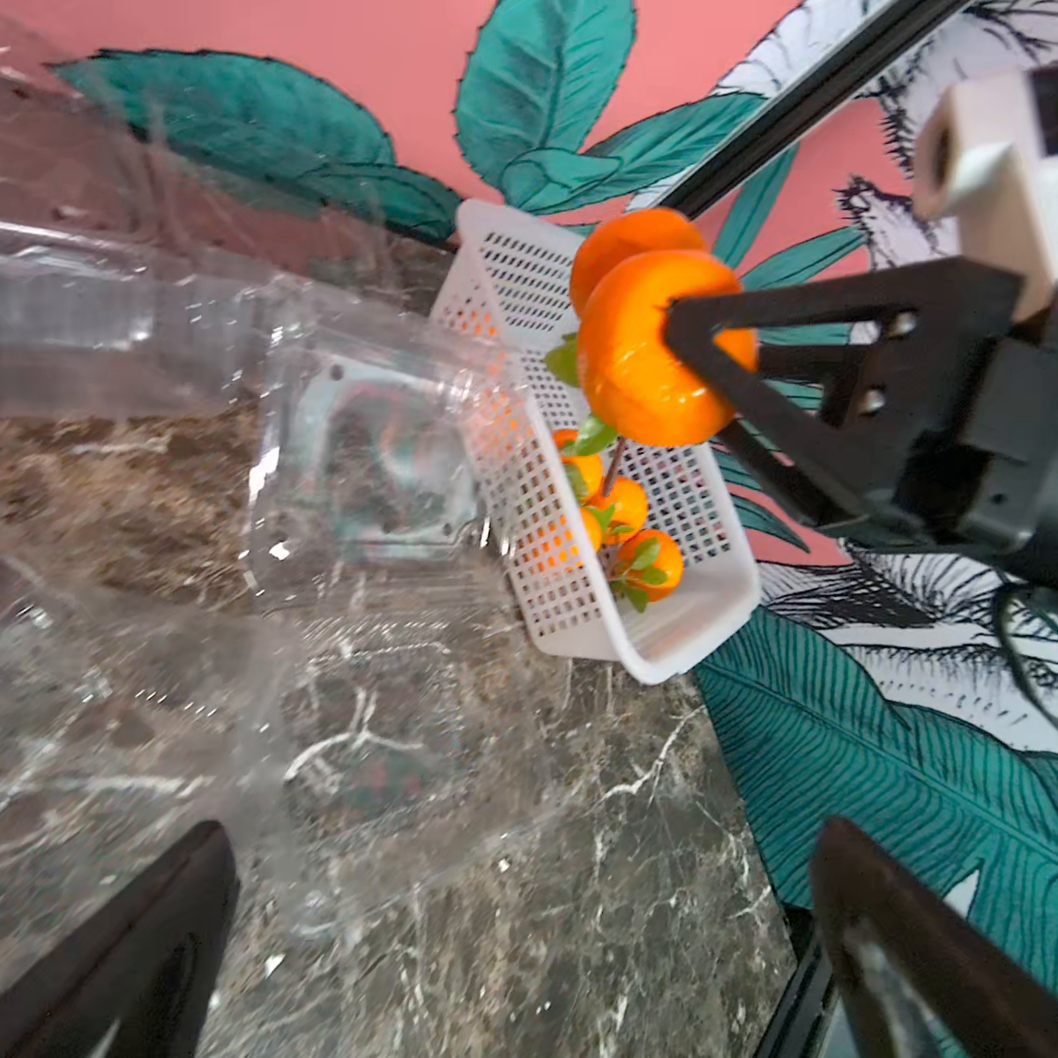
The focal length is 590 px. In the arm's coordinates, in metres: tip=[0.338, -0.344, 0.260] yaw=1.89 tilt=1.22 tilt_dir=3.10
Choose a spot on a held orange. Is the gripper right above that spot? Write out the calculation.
Held orange: pixel (638, 365)
Where the gripper would land: (100, 906)
Offset right in the image ≈ 0.044 m
Offset up in the image ≈ 0.129 m
Image right, in the arm's axes = (cos(yaw), sin(yaw)) = (cos(1.89), sin(1.89)) = (-0.314, 0.949)
Image up, in the arm's axes = (-sin(yaw), cos(yaw)) = (-0.949, -0.314)
Move = offset right × image right + offset up × image up = 0.044 × (-0.314, 0.949) + 0.129 × (-0.949, -0.314) = (-0.136, 0.001) m
Goal = tip + move = (0.338, -0.344) + (-0.136, 0.001) = (0.202, -0.343) m
Length of the move = √((-0.136)² + 0.001²) = 0.136 m
Lined up (within 0.02 m)? 0.136 ≥ 0.02, so no
